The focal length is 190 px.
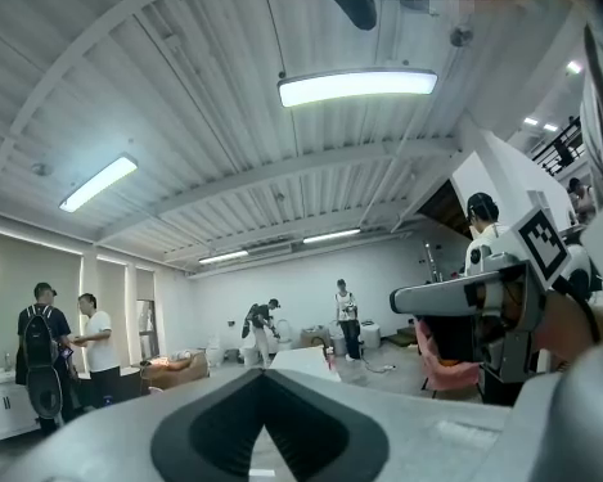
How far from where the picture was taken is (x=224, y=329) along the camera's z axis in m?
4.575

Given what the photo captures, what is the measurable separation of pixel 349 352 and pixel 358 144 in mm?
3534

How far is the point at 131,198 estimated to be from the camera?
1905 millimetres

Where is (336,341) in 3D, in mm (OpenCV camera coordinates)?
(846, 2196, 4005)

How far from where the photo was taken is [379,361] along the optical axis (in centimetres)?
302.4

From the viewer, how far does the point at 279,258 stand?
4.839 meters

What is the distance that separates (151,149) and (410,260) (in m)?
5.761

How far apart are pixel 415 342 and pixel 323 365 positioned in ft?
9.290

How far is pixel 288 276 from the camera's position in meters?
4.957

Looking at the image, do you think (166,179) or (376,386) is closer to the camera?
(166,179)

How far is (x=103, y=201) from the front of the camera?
1.713m

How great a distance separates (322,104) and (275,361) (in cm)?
290.2

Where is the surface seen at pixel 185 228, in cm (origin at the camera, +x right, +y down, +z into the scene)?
(-199.4, -28.2, 301.4)

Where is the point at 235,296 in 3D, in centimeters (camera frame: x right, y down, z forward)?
(-173.8, 147.6, 482.7)

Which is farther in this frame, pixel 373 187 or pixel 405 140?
pixel 373 187

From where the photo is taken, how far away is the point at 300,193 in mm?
2998

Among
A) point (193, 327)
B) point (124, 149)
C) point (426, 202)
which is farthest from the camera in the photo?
point (193, 327)

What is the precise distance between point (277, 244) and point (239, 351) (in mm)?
2765

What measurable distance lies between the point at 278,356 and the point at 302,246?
117.57 inches

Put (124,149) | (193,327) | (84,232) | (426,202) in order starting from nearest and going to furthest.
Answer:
(124,149)
(84,232)
(426,202)
(193,327)

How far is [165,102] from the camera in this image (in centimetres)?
113.1

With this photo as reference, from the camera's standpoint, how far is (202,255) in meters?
4.334

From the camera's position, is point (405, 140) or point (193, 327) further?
point (193, 327)
